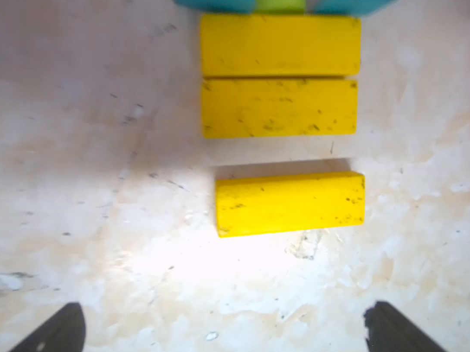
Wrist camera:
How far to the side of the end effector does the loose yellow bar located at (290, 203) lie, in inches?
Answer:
Right by 1.5 inches.
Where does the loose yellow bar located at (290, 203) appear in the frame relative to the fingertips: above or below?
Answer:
Above.
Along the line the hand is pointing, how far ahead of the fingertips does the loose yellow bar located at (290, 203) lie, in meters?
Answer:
Approximately 0.078 meters.
